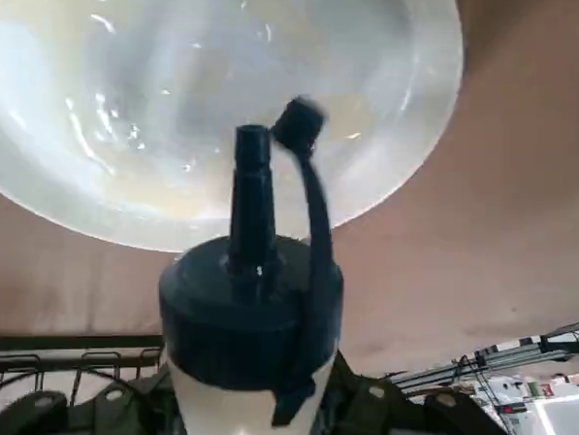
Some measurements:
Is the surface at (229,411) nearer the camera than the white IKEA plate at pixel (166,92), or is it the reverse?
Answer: the surface at (229,411)
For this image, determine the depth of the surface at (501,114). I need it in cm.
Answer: around 18.3 cm
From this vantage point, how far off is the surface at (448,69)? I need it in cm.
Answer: around 12.8 cm
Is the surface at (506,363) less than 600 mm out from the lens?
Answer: no
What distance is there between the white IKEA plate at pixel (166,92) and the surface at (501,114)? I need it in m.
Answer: around 0.156 m
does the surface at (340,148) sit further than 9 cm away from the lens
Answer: yes
